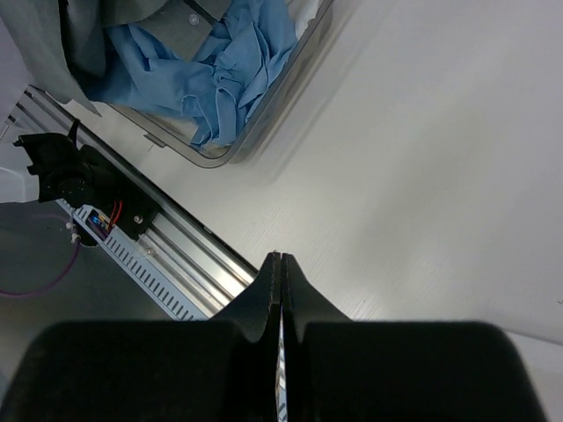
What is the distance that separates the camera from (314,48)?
47.5 cm

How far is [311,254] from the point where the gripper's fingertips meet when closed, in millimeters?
319

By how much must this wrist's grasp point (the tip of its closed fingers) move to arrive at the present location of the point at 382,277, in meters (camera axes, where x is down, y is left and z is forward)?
(0.060, -0.124, 0.285)

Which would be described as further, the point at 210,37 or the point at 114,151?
the point at 114,151

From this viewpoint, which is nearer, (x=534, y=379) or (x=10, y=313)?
(x=534, y=379)

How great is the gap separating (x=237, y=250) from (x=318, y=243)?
11.8 cm

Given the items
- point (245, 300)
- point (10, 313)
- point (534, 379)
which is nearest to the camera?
point (245, 300)

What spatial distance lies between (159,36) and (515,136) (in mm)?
434

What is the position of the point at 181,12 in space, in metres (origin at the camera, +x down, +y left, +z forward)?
(-0.227, 0.116, 0.383)

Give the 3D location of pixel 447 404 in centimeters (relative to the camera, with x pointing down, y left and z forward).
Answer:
(1.6, -1.4, 2.9)

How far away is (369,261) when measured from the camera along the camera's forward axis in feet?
1.447

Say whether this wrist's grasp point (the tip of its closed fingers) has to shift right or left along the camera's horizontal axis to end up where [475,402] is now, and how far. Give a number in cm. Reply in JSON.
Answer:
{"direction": "right", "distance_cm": 1.8}

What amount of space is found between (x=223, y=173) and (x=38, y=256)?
0.382 metres

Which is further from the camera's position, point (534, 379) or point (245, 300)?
point (534, 379)

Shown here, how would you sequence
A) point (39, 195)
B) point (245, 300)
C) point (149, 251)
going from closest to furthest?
point (245, 300)
point (39, 195)
point (149, 251)

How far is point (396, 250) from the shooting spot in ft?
1.420

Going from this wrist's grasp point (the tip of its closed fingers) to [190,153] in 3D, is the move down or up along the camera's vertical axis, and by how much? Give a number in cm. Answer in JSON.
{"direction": "up", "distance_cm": 9.8}

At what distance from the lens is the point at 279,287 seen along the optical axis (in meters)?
0.102

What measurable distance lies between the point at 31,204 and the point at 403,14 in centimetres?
69.9

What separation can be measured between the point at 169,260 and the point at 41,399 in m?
0.524

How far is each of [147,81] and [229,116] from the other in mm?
112

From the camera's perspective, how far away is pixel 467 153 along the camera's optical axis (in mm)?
422

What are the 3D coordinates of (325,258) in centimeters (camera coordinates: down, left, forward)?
(5.7, -5.4, 45.8)

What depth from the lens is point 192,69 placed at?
1.430 feet

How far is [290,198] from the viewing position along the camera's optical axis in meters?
0.483

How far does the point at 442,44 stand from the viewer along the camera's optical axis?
0.446m

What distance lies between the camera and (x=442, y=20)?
0.450m
